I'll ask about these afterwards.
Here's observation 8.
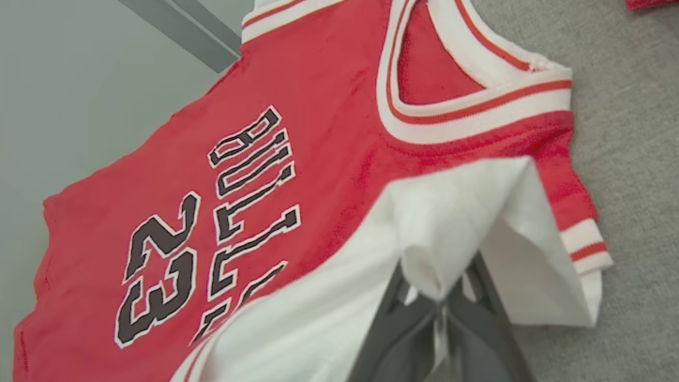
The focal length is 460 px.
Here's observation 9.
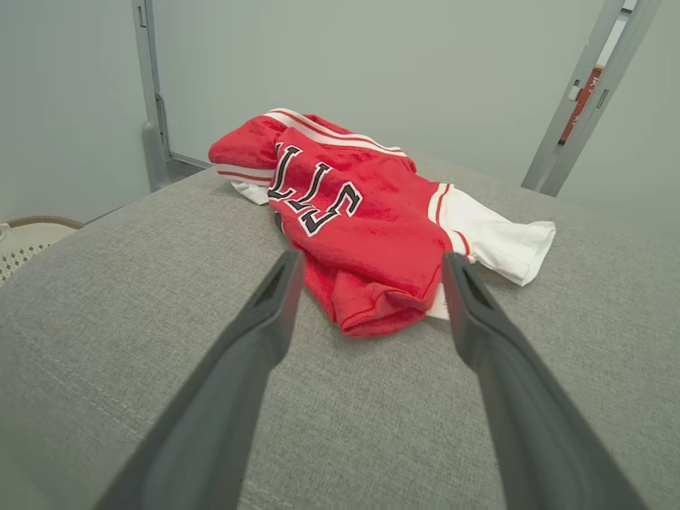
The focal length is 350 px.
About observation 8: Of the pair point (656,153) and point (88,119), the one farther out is point (88,119).
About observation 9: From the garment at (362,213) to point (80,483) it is 24.0 cm.
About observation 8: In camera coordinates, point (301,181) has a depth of 25.6 cm.
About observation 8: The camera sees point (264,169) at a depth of 28.7 cm.
